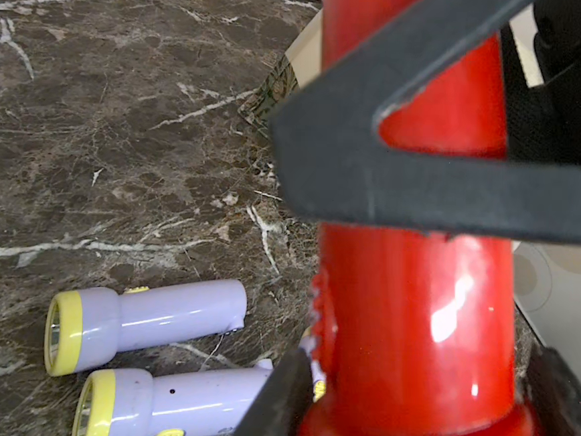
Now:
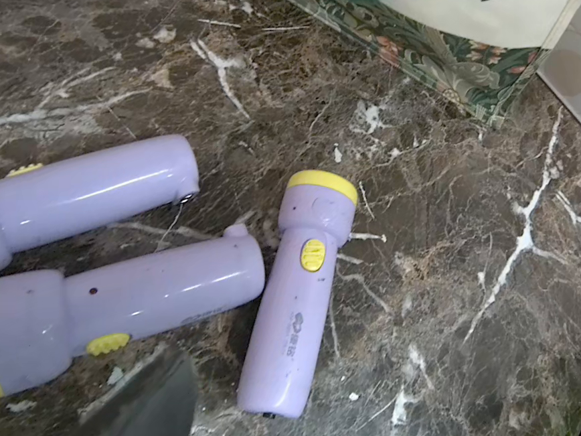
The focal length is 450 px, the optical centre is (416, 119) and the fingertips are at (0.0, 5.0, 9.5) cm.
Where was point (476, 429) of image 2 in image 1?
out of view
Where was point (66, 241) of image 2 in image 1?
[143, 350]
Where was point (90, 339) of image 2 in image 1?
[159, 430]
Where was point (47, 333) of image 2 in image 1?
[141, 418]
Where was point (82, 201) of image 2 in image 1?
[171, 321]
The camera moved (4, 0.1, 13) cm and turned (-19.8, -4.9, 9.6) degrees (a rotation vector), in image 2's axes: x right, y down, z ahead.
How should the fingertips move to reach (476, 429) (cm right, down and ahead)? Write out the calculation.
Same point in image 1: out of view, so can't triangulate
Estimated depth ≈ 28.7 cm
Right of the camera ≈ 3.8 cm
Down from the camera ≈ 18.5 cm
From the fingertips = (right, down, depth) − fingertips = (3.8, 18.5, 28.7) − (0.0, 5.0, 9.5) = (3.8, 13.5, 19.2) cm
If I closed now, would that point be between the fingertips? no
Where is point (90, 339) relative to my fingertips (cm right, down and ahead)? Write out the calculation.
Same point in image 1: (159, 430)
Lens distortion: small
Without the rotation = (159, 430) rotated by (19.8, 4.9, -9.6) degrees = (276, 259)
Shift in x = 276 − 90 = 186 px
Pixels from centre = 276 − 416 = -140 px
Depth = (focal length × move right − pixels from centre × move ahead) / shift = (450 × 4 − (-140) × 13) / 186 = (1800 − (-1820)) / 186 = 3620 / 186 = 19.5 cm
Right of the camera ≈ -14.2 cm
Down from the camera ≈ 8.9 cm
From the fingertips = (right, down, depth) − fingertips = (-14.2, 8.9, 19.5) − (0.0, 5.0, 9.5) = (-14.2, 3.9, 10.0) cm
If I closed now, would that point be between the fingertips? no
